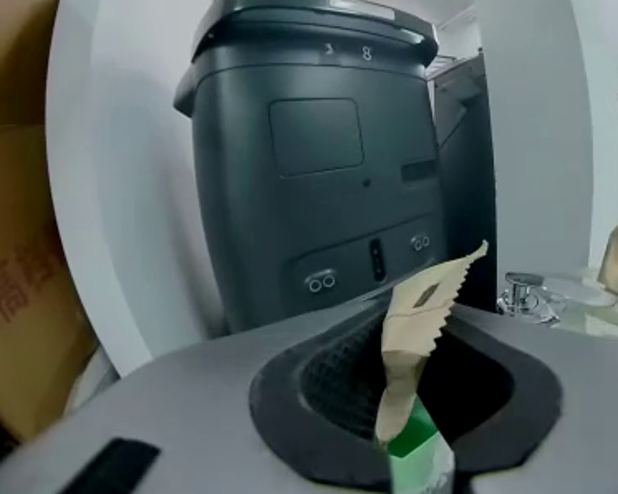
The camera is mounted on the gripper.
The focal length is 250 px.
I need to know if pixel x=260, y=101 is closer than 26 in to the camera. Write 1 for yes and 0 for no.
1

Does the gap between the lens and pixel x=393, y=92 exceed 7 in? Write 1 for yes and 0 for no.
1

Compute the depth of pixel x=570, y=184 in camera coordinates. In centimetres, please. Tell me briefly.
In camera coordinates, pixel x=570, y=184 has a depth of 27.8 cm.

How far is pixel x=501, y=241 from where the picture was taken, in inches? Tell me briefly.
Looking through the camera, pixel x=501, y=241 is about 20.2 in away.

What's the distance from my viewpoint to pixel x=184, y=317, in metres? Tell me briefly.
Pixel x=184, y=317 appears at a camera distance of 0.595 m.

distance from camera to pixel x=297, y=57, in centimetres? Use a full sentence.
From the viewpoint of this photo, pixel x=297, y=57 is 35.2 cm away.

